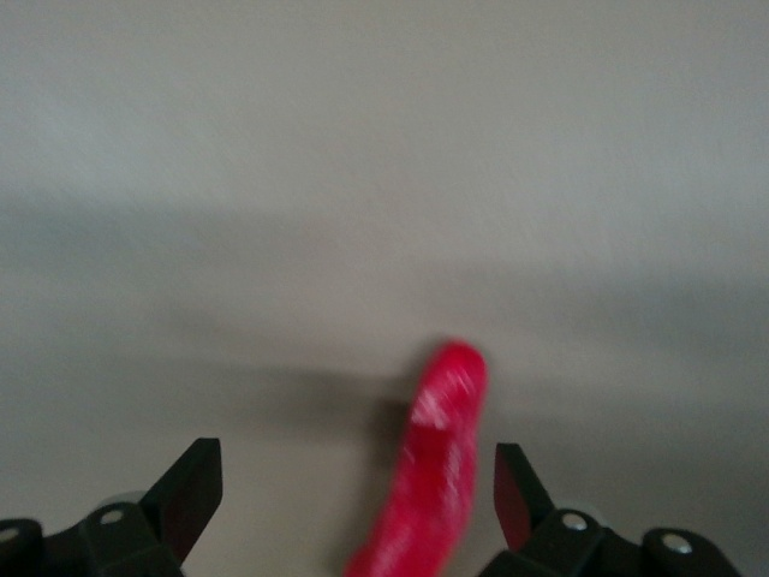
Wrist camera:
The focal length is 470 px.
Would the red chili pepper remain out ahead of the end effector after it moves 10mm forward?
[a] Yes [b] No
a
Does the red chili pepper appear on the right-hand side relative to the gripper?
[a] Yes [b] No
a
